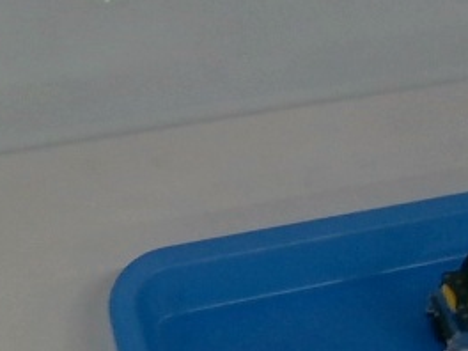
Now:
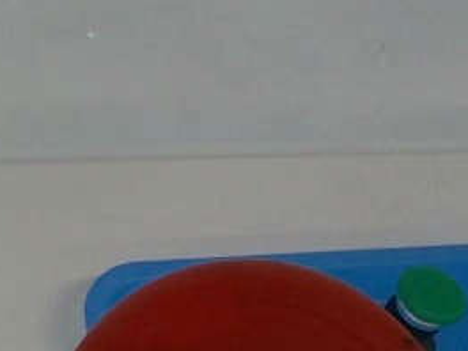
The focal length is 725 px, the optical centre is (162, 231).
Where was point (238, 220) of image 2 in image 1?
[279, 184]
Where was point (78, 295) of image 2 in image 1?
[103, 293]
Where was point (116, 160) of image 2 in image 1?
[135, 135]
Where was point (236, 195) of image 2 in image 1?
[274, 156]
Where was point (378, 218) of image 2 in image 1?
[441, 161]
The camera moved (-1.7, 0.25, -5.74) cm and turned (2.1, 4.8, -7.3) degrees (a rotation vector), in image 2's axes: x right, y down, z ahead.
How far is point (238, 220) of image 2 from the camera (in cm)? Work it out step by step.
Same point in image 1: (279, 184)
Lens distortion: small
Corrected for the turn = (279, 184) rotated by (-2.1, -4.8, 7.3) degrees = (221, 222)
Disparity in x = 221 - 238 = -17 px
Pixels from centre = 221 - 162 = 59 px
Depth = (focal length * move right - pixels from centre * move ahead) / disparity = (725 * (-1.7) - 59 * (-5.74)) / (-17) = (-1232.5 - (-338.66)) / (-17) = -893.84 / (-17) = 52.6 cm
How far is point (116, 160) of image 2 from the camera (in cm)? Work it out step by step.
Same point in image 1: (135, 135)
Lens distortion: small
Corrected for the turn = (135, 135) rotated by (-2.1, -4.8, 7.3) degrees = (85, 155)
Disparity in x = 85 - 116 = -31 px
Pixels from centre = 85 - 162 = -77 px
Depth = (focal length * move right - pixels from centre * move ahead) / disparity = (725 * (-1.7) - (-77) * (-5.74)) / (-31) = (-1232.5 - 441.98) / (-31) = -1674.48 / (-31) = 54.0 cm
